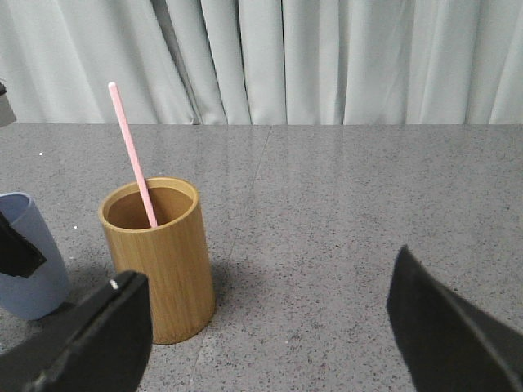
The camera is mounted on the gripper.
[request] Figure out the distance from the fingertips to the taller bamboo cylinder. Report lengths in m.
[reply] 0.216
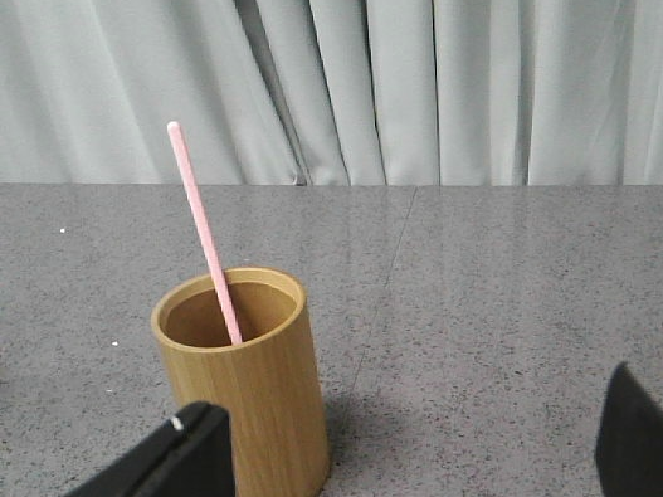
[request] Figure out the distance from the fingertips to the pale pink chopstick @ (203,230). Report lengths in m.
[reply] 0.272
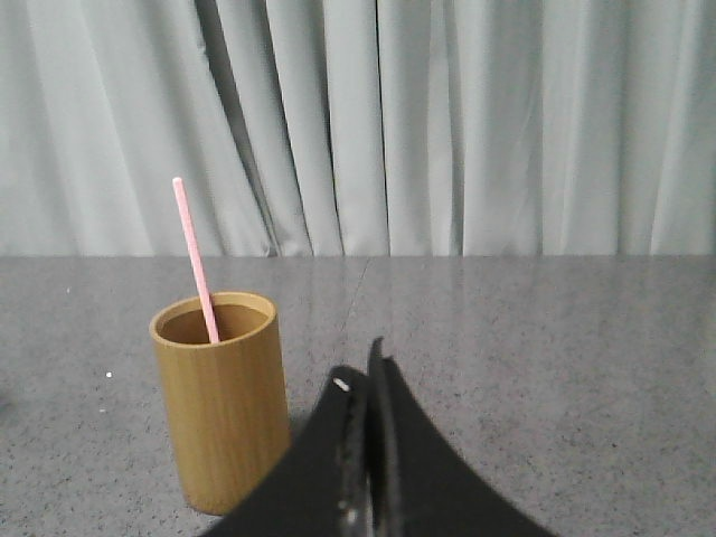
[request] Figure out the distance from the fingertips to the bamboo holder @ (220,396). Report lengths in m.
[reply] 0.245
